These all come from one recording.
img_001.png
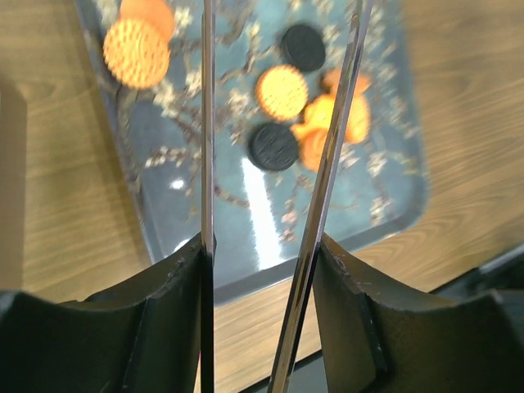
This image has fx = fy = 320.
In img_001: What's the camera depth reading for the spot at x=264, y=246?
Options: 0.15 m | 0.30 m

0.30 m

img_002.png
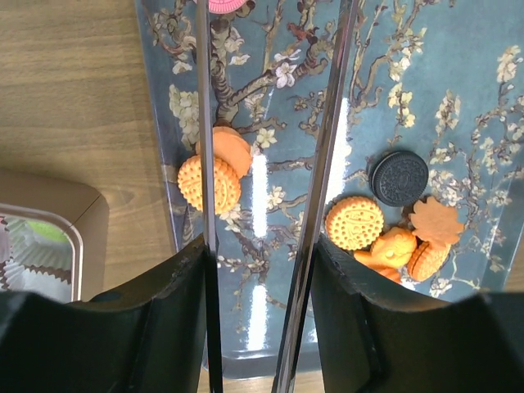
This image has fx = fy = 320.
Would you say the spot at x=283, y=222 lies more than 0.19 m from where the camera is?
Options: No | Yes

Yes

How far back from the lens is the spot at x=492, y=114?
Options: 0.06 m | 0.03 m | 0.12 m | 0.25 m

0.25 m

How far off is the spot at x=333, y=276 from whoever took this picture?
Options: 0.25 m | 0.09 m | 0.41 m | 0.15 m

0.09 m

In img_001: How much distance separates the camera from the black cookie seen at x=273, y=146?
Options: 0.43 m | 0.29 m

0.29 m

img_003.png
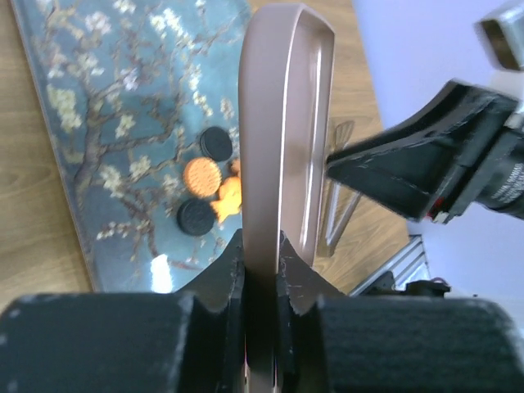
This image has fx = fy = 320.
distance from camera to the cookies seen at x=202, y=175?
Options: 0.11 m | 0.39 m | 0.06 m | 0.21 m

0.39 m

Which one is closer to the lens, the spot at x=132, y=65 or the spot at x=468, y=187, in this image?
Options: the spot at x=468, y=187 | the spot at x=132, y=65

the spot at x=468, y=187

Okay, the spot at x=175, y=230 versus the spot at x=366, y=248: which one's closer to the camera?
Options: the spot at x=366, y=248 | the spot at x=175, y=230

the spot at x=175, y=230

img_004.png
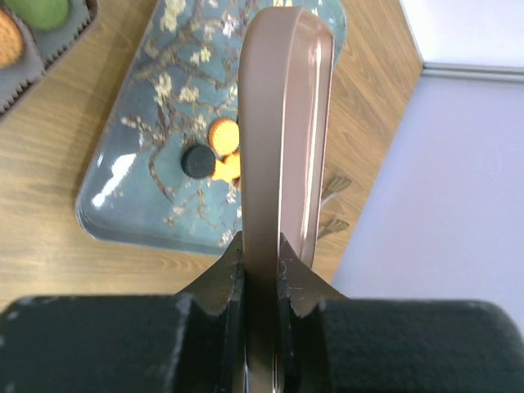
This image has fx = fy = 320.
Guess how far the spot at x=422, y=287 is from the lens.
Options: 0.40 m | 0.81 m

0.81 m

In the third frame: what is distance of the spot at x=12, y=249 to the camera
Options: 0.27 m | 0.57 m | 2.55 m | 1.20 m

0.27 m

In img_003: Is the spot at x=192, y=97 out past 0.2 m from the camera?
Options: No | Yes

Yes

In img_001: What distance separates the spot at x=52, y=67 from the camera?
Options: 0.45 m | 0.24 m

0.24 m

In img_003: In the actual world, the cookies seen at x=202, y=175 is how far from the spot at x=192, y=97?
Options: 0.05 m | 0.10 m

0.10 m

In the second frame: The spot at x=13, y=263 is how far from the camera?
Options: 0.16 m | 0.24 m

0.24 m

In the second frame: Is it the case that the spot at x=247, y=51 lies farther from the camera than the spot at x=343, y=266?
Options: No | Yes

Yes

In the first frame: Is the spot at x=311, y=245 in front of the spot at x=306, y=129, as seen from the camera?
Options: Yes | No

Yes

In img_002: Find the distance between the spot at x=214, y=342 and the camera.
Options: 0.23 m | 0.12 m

0.12 m

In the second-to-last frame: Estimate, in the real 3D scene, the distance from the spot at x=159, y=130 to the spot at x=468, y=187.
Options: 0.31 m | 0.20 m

0.31 m

